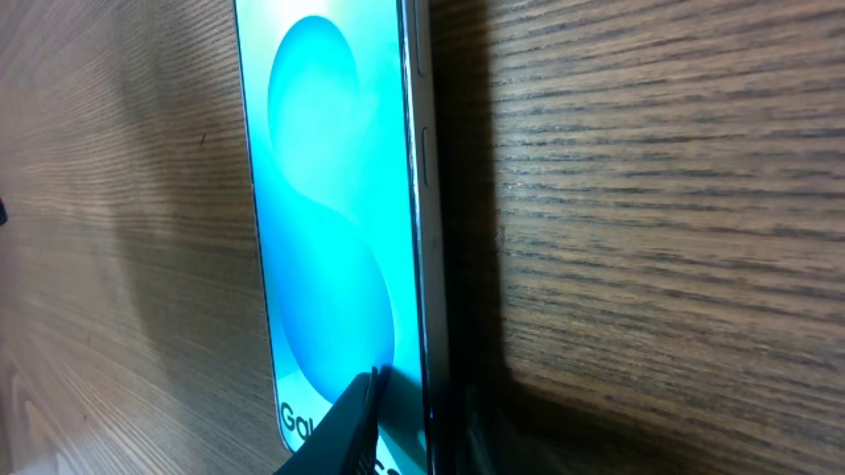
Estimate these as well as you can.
| tool-frame planar gripper move to the phone | 18 millimeters left and 69 millimeters up. |
| forward fingertip travel left to the phone | 28 millimeters. |
